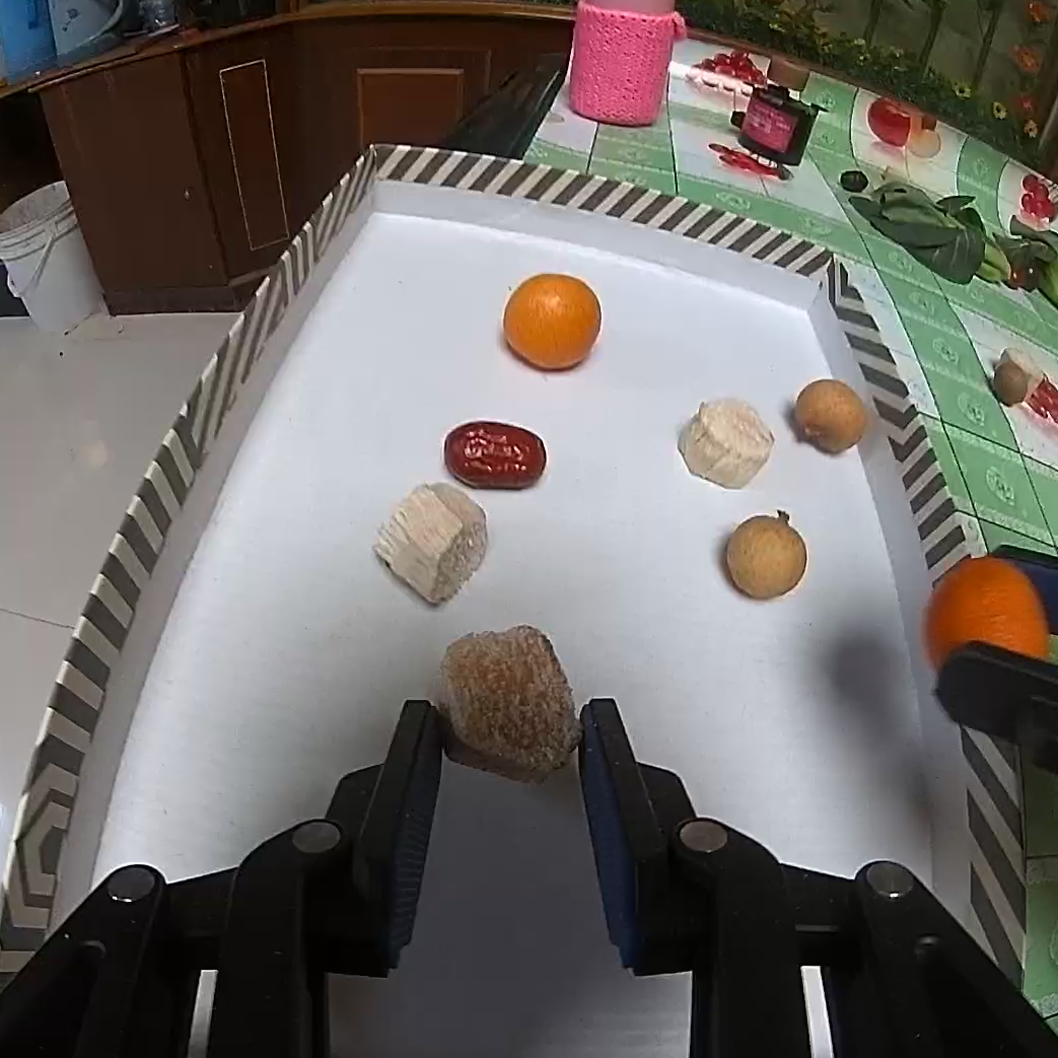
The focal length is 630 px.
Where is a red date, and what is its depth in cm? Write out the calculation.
Pixel: (495, 456)
Endpoints: (444, 452), (547, 460)
Size in pixels = sqrt((547 - 444)^2 + (460 - 452)^2) = 103 px
Physical size: about 3.0 cm
Distance = focal length * physical size / size in pixels = 630 * 3.0 / 103 = 18.3 cm
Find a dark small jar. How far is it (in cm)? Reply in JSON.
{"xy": [772, 117], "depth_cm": 37.6}
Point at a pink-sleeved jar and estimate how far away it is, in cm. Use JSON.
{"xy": [625, 46], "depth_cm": 34.2}
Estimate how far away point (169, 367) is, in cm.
127.5
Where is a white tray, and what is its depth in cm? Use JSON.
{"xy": [434, 199], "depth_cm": 25.1}
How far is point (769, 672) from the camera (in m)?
0.163
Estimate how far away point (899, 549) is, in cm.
18.6
